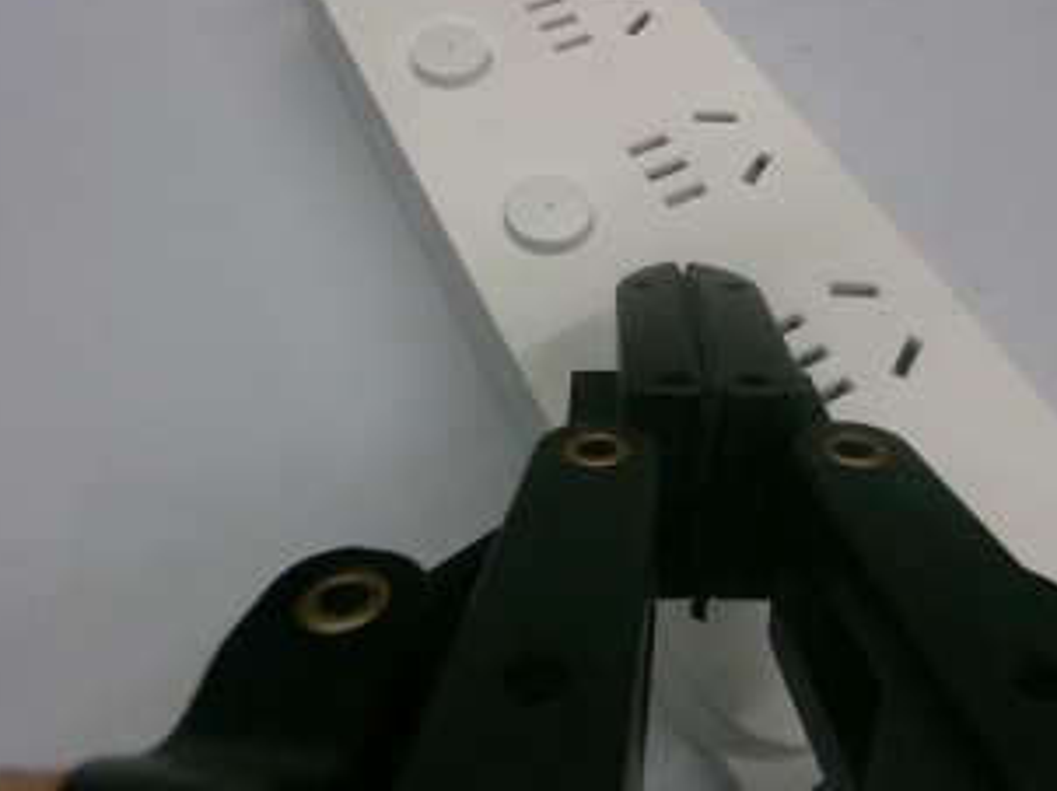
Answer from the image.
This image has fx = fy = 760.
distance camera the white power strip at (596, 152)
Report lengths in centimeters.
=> about 13.2 centimeters
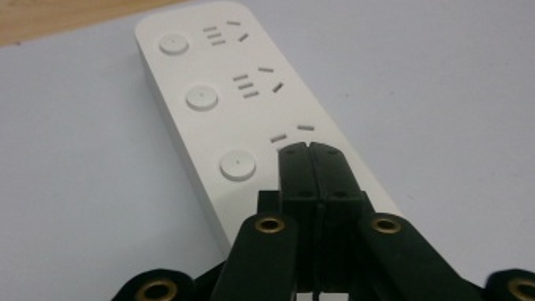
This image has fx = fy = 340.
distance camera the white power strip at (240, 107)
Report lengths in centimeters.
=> about 15.9 centimeters
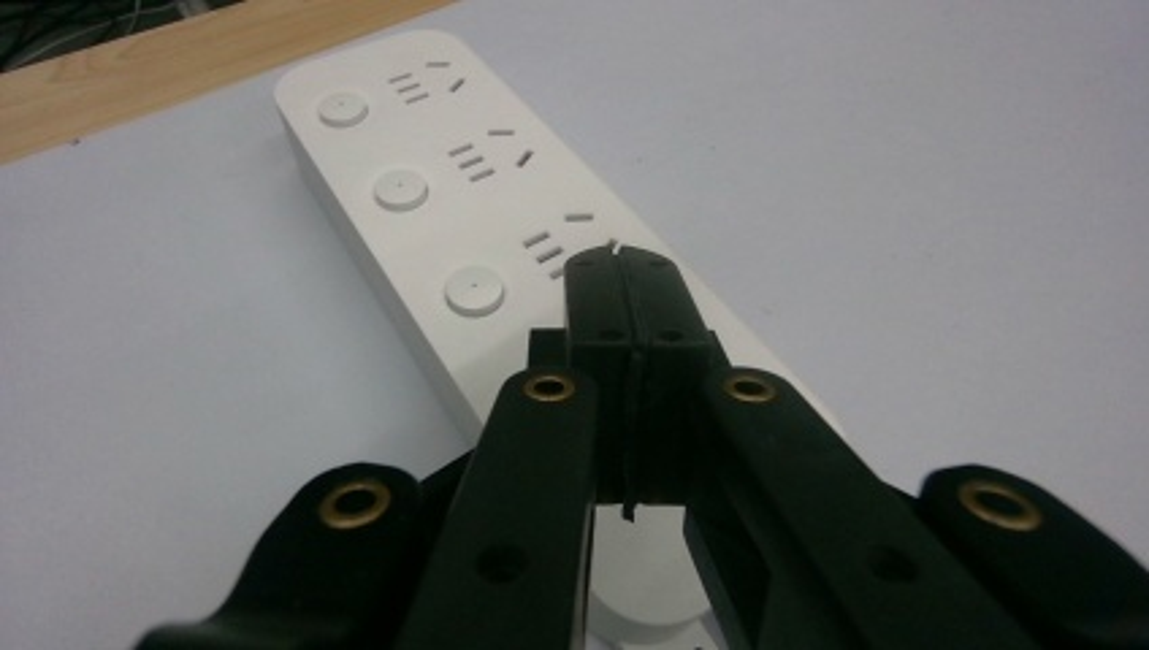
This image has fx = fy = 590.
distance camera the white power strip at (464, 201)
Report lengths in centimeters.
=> about 16.4 centimeters
